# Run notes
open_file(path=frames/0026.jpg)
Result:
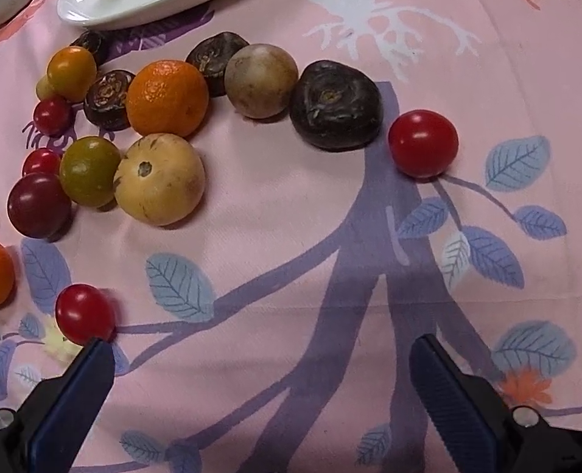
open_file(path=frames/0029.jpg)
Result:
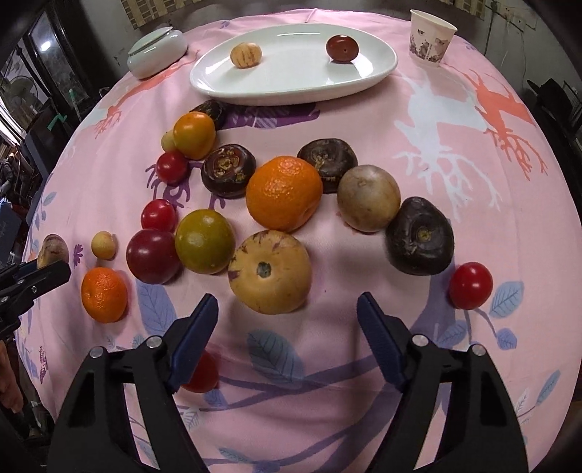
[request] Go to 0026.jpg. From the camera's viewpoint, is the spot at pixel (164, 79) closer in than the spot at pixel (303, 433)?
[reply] No
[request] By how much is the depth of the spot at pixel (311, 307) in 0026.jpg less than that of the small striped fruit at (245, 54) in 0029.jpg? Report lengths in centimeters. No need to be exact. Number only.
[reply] 5
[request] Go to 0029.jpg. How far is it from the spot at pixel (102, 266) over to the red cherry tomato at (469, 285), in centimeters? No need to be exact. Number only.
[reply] 30
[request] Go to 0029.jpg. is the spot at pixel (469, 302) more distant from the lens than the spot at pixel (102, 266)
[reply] No
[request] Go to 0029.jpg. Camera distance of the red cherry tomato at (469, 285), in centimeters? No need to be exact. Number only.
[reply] 10
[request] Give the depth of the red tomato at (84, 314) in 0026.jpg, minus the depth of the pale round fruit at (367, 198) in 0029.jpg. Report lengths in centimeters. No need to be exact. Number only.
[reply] 3
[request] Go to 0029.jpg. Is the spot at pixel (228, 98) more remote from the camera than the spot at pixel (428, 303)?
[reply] Yes
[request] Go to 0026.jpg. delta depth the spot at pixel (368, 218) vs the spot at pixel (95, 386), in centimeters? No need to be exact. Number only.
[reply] 8
